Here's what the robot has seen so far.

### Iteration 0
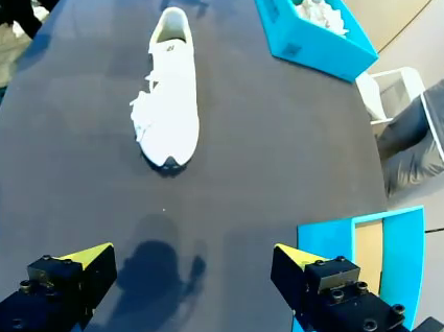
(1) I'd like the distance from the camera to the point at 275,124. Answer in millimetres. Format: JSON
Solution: {"value_mm": 441}
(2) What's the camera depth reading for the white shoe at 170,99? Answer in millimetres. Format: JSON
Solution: {"value_mm": 310}
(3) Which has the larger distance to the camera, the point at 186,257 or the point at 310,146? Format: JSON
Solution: {"value": "point at 310,146"}
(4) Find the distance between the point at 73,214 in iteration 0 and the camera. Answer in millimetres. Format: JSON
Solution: {"value_mm": 290}

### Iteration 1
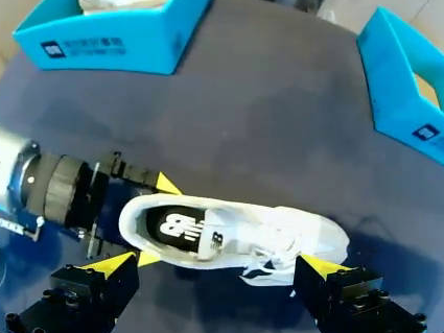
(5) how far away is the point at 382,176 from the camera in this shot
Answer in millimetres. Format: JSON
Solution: {"value_mm": 341}
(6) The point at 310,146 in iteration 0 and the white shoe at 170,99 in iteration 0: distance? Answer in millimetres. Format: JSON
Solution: {"value_mm": 309}
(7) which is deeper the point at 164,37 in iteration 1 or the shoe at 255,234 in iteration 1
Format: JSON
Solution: {"value": "point at 164,37 in iteration 1"}
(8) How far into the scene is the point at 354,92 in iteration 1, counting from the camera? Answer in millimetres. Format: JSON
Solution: {"value_mm": 390}
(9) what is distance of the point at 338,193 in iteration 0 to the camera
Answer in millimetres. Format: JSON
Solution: {"value_mm": 441}
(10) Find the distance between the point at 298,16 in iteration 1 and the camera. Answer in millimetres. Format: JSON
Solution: {"value_mm": 453}
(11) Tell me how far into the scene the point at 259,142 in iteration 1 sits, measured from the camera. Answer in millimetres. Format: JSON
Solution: {"value_mm": 339}
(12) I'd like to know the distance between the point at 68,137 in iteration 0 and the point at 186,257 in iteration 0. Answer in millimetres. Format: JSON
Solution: {"value_mm": 294}
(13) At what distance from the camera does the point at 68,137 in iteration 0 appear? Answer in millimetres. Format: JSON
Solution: {"value_mm": 320}
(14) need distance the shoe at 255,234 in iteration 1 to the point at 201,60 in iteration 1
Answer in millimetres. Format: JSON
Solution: {"value_mm": 324}
